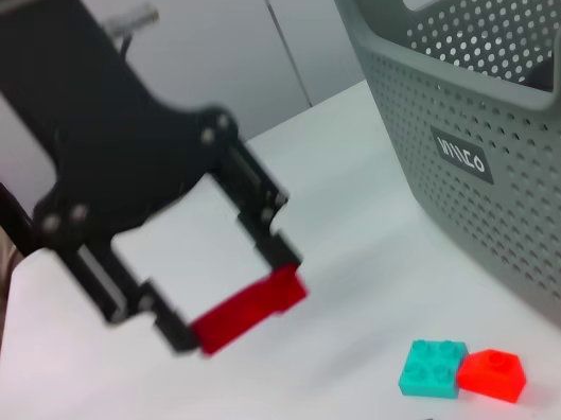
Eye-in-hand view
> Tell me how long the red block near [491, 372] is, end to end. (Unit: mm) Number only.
32
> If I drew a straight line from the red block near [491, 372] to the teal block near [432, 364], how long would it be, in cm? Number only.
3.5
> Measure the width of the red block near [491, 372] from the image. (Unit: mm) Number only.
22
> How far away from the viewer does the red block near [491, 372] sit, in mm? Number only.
327
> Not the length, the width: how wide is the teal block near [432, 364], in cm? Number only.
2.9
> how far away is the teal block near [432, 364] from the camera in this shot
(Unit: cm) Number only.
35.0
